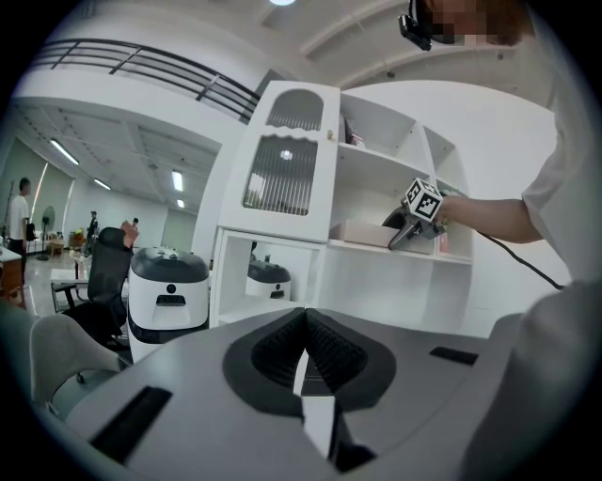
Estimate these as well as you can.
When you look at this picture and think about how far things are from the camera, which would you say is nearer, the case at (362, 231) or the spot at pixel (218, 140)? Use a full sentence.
Weighing the case at (362, 231) against the spot at pixel (218, 140) for camera distance, the nearer is the case at (362, 231).
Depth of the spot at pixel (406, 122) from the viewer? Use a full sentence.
Measured from the camera, the spot at pixel (406, 122) is 46.9 cm away.
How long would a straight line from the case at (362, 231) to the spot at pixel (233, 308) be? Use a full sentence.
The actual distance between the case at (362, 231) and the spot at pixel (233, 308) is close to 46.5 cm.
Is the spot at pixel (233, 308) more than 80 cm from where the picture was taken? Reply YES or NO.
NO
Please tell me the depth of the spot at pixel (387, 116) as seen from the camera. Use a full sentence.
The estimated depth of the spot at pixel (387, 116) from the camera is 47.9 cm.
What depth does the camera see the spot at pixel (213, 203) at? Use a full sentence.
Along the camera's viewing axis, the spot at pixel (213, 203) is 145.4 cm out.
